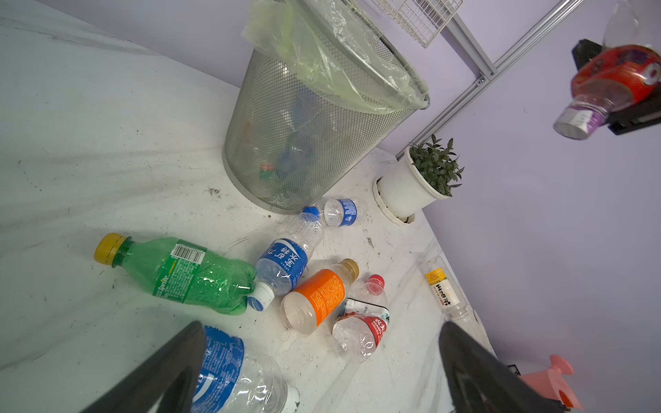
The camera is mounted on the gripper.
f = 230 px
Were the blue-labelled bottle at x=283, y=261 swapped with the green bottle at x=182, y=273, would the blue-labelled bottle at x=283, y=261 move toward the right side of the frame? No.
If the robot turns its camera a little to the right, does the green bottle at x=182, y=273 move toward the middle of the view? No.
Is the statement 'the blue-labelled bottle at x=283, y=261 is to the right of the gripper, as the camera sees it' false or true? False.
